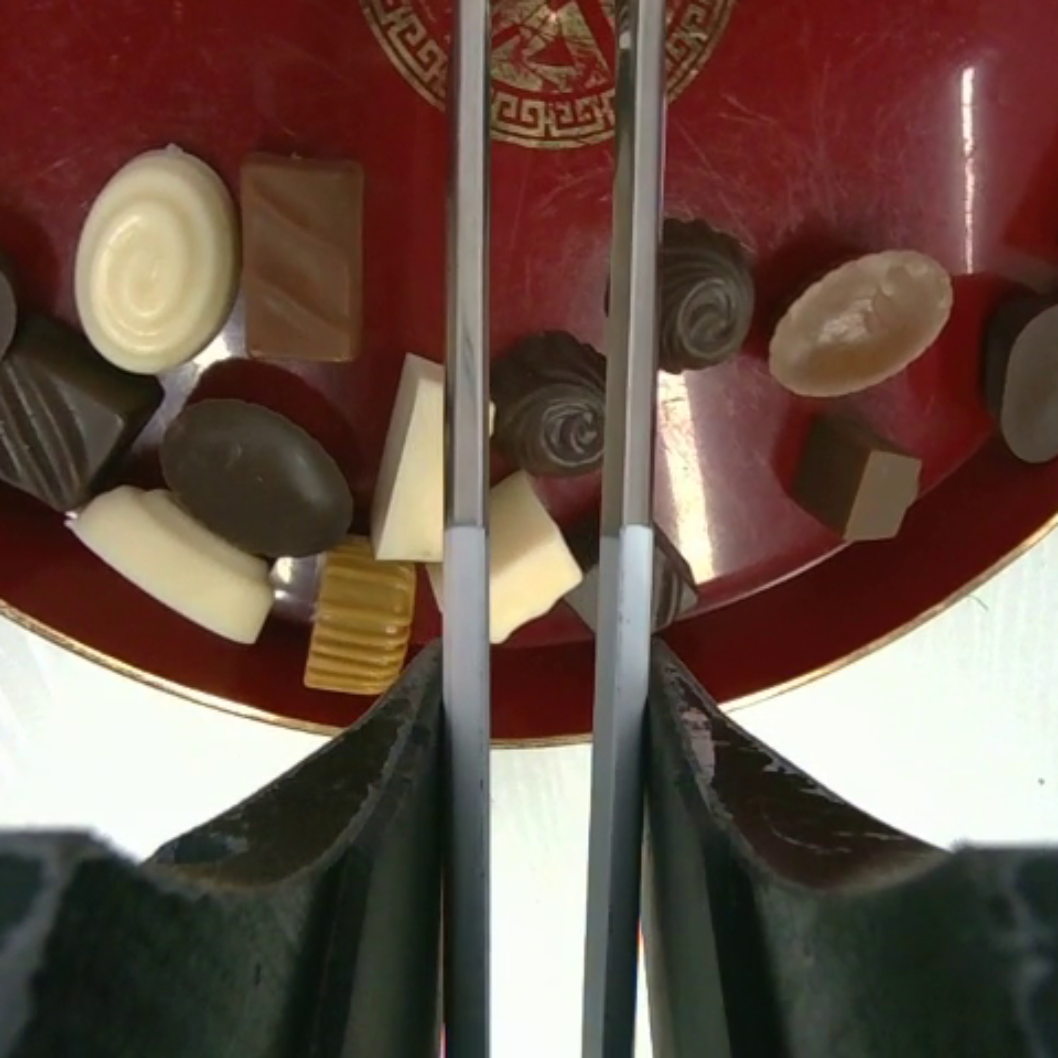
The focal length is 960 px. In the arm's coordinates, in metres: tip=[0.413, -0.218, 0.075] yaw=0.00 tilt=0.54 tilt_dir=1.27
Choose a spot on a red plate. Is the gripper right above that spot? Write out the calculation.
Red plate: at (884, 126)
Spot straight below the gripper: (517, 567)
Gap right in the image ≈ 0.078 m
Gap up in the image ≈ 0.078 m
Image right, in the arm's axes = (cos(yaw), sin(yaw)) = (cos(0.00), sin(0.00)) = (1.000, 0.000)
Image up, in the arm's axes = (-sin(yaw), cos(yaw)) = (0.000, 1.000)
Move = gap right * image right + gap up * image up = 0.078 * (1.000, 0.000) + 0.078 * (0.000, 1.000) = (0.078, 0.078) m
New position = tip + move = (0.413, -0.218) + (0.078, 0.078) = (0.491, -0.140) m
Length of the move = sqrt(0.078^2 + 0.078^2) = 0.110 m
Lined up (within 0.02 m)? 0.110 >= 0.02, so no
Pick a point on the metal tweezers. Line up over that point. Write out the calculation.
Metal tweezers: at (611, 902)
Spot straight below the gripper: (517, 567)
Gap right in the image ≈ 0.000 m
Gap up in the image ≈ -0.010 m
Image right, in the arm's axes = (cos(yaw), sin(yaw)) = (cos(0.00), sin(0.00)) = (1.000, 0.000)
Image up, in the arm's axes = (-sin(yaw), cos(yaw)) = (0.000, 1.000)
Move = gap right * image right + gap up * image up = 0.000 * (1.000, 0.000) + (-0.010) * (0.000, 1.000) = (0.000, -0.010) m
New position = tip + move = (0.413, -0.218) + (0.000, -0.010) = (0.413, -0.228) m
Length of the move = sqrt(0.000^2 + (-0.010)^2) = 0.010 m
Lined up already (within 0.02 m)? 0.010 < 0.02, so yes
